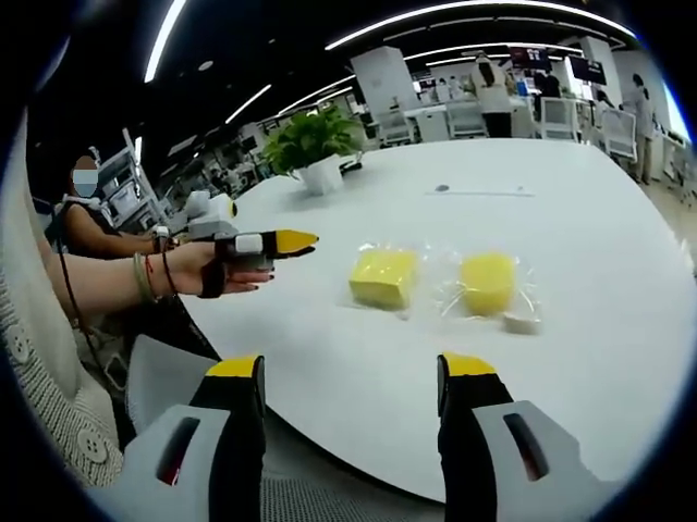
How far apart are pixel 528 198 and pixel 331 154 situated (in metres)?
0.641

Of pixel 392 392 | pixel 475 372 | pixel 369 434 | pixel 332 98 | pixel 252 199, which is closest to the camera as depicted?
pixel 475 372

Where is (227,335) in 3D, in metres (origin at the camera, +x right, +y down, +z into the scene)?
(-0.244, 0.155, 0.390)

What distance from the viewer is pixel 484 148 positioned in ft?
2.378

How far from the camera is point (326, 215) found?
66.8 cm

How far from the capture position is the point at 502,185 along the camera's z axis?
18.32 inches

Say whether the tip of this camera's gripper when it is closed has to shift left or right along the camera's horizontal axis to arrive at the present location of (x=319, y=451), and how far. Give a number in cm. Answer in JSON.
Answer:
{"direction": "left", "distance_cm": 4.5}

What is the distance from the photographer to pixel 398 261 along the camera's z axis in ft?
1.082

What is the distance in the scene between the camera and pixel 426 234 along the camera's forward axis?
42.4cm

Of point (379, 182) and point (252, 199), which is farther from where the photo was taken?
point (252, 199)

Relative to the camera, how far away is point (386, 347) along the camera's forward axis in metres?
0.271

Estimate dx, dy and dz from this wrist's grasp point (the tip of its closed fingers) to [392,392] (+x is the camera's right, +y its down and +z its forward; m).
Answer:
(0.035, 0.093, 0.092)

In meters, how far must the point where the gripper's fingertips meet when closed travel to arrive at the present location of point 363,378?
0.148

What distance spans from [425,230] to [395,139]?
3213mm

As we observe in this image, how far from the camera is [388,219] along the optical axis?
0.524 meters

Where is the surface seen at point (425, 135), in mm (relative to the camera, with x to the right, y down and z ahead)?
(1033, -1688, 2731)

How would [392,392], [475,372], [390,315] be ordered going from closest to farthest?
1. [475,372]
2. [392,392]
3. [390,315]

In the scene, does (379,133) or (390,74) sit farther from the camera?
(390,74)

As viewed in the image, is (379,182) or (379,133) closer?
(379,182)

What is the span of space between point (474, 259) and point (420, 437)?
229 mm

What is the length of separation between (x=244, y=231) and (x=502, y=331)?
0.923m

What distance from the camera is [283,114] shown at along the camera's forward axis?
15.692ft

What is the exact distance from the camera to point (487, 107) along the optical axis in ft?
6.096

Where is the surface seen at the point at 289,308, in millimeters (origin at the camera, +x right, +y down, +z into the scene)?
(-110, 91, 396)

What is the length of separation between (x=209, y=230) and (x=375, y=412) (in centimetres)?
30.2

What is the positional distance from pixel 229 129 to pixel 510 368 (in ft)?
20.794

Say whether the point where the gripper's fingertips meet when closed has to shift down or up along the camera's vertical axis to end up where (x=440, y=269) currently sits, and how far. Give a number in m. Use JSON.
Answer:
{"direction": "up", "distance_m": 0.037}
